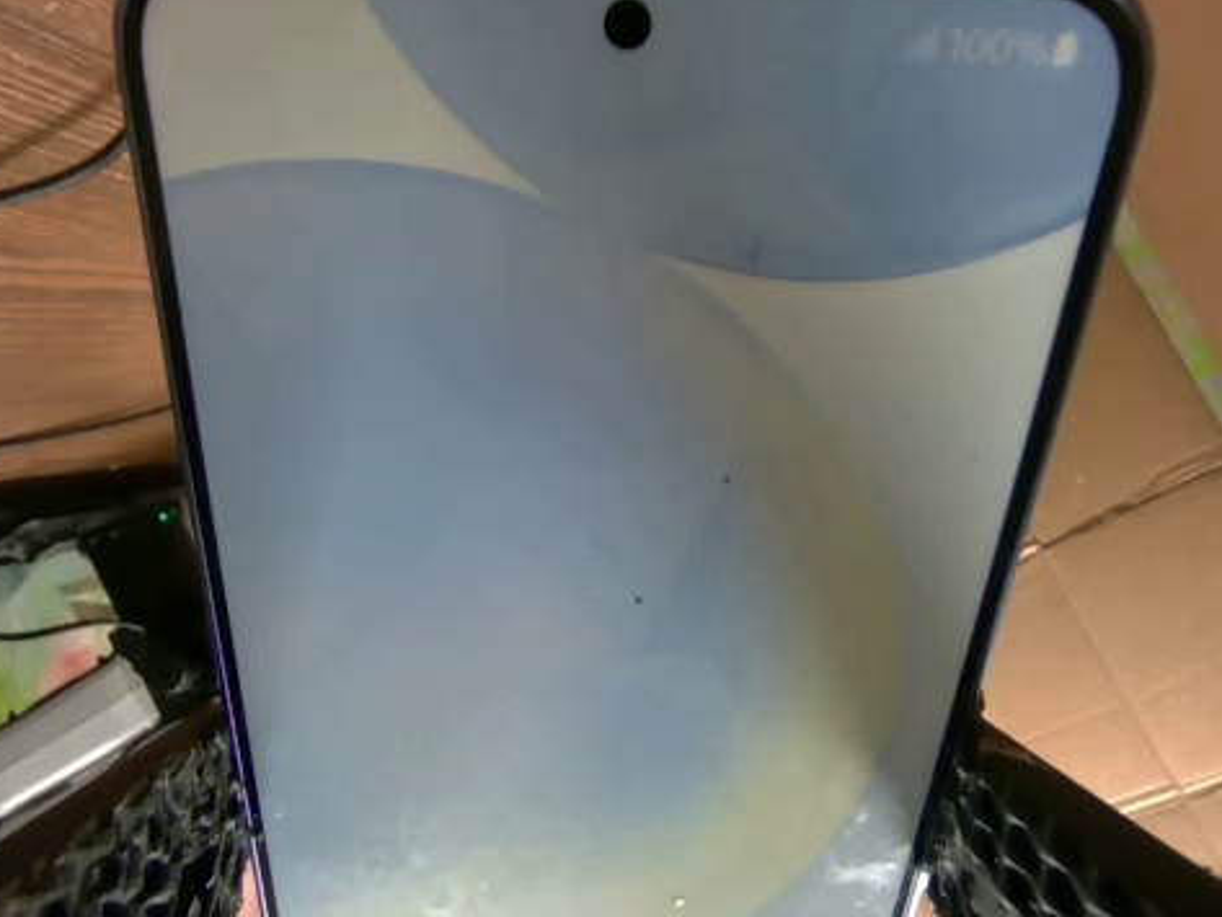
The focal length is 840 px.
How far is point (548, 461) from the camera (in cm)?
6.9
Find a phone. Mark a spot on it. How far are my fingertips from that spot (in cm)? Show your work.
Where the fingertips would meet: pixel (595, 750), depth: about 9.5 cm
Phone: pixel (629, 257), depth: about 6.2 cm
Forward = object depth - fingertip depth = 6.2 - 9.5 = -3.3 cm
Right of the fingertips: about 0.3 cm
Down from the fingertips: about -4.8 cm
Total distance = sqrt(forward^2 + right^2 + down^2) = sqrt((-3.3)^2 + 0.3^2 + (-4.8)^2) = 5.8 cm
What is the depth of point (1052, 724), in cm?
92.1
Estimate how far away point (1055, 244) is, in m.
0.061
